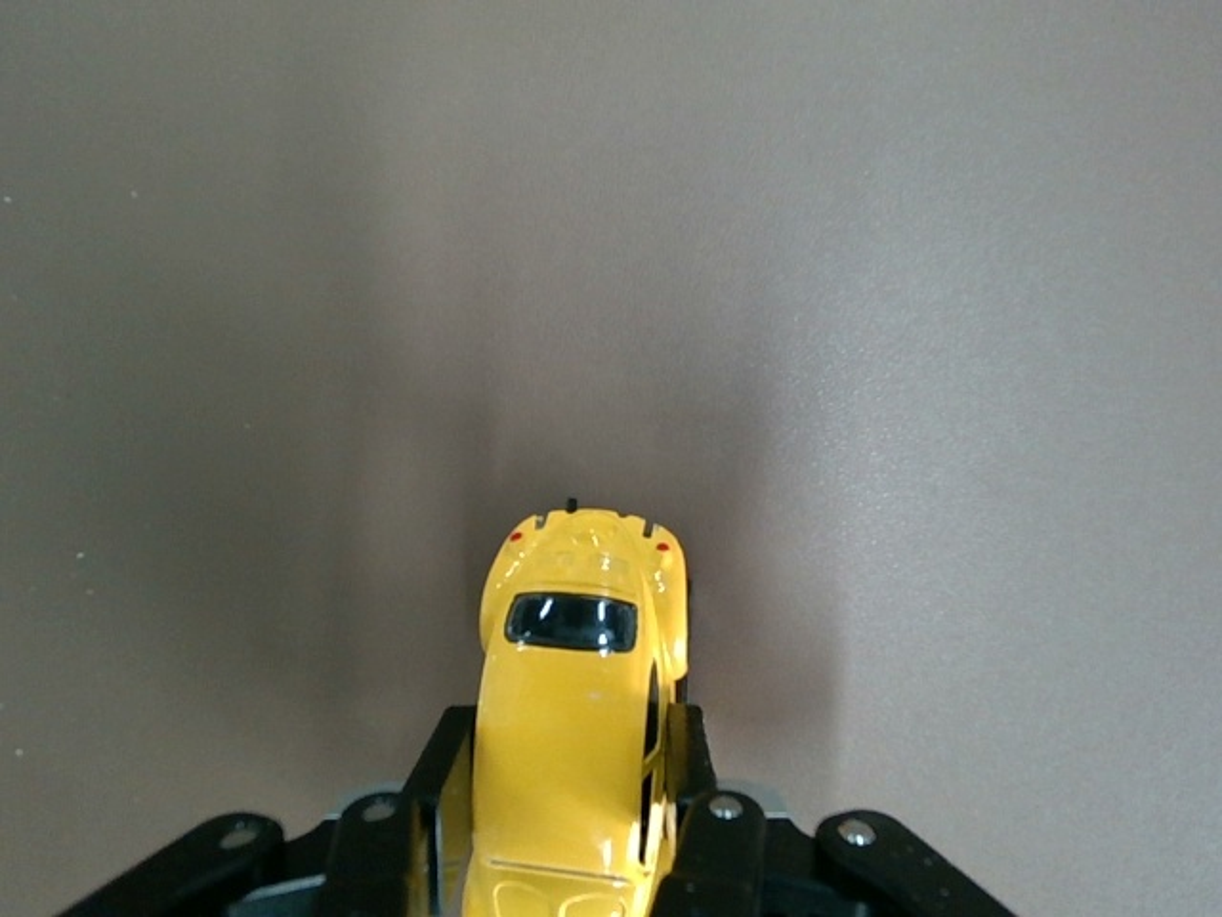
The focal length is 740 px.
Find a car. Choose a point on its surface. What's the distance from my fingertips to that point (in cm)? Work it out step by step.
Where the fingertips would meet: at (570, 746), depth ≈ 16.4 cm
Car: at (583, 606), depth ≈ 14.4 cm
Ahead = object depth - fingertip depth = 14.4 - 16.4 = -2.0 cm
Right of the fingertips ≈ 0.4 cm
Down from the fingertips ≈ -3.5 cm
Total distance = √(ahead² + right² + down²) = √((-2.0)² + 0.4² + (-3.5)²) = 4.1 cm
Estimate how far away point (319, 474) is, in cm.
18.5
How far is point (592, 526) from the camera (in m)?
0.16
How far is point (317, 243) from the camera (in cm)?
18.3
